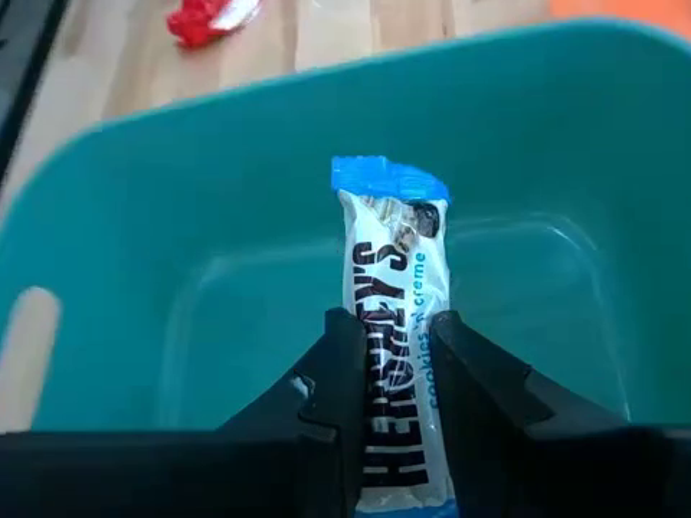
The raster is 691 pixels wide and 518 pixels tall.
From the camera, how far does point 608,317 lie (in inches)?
6.09

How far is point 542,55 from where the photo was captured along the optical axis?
0.400 ft

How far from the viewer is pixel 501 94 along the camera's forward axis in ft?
0.438

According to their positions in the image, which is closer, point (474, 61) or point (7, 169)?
point (474, 61)

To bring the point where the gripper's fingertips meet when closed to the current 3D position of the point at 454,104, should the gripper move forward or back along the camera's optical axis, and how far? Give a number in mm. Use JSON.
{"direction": "forward", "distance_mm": 30}

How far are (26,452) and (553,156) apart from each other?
154 millimetres

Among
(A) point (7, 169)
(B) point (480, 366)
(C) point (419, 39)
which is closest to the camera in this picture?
(B) point (480, 366)

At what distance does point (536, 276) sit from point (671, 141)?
0.065 m

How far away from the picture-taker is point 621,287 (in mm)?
154

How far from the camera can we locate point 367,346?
9.8cm

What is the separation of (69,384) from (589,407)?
159 millimetres

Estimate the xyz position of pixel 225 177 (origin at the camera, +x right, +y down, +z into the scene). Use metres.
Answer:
(-0.043, -0.029, 0.170)

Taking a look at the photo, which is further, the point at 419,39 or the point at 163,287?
the point at 419,39

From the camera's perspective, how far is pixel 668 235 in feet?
0.413

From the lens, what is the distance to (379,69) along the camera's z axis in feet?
0.432

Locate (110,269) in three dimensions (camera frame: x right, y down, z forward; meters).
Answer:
(-0.088, 0.004, 0.178)

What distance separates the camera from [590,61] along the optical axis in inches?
4.70

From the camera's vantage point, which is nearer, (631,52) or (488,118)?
(631,52)

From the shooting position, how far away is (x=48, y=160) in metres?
0.153

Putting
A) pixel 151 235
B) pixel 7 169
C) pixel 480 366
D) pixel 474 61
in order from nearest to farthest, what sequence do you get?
pixel 480 366, pixel 474 61, pixel 151 235, pixel 7 169

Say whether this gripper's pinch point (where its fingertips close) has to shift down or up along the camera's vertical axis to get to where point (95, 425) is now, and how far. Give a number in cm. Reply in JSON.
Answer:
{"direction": "down", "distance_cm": 4.0}

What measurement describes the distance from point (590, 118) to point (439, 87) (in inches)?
1.76

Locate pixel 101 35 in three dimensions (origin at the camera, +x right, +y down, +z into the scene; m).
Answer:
(-0.168, -0.155, 0.325)

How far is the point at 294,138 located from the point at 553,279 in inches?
4.08

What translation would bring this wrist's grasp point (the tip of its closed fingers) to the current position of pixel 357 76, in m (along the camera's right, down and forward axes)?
(-0.011, -0.070, 0.025)

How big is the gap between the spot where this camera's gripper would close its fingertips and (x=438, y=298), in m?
0.012

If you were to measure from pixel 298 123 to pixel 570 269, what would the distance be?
0.355ft
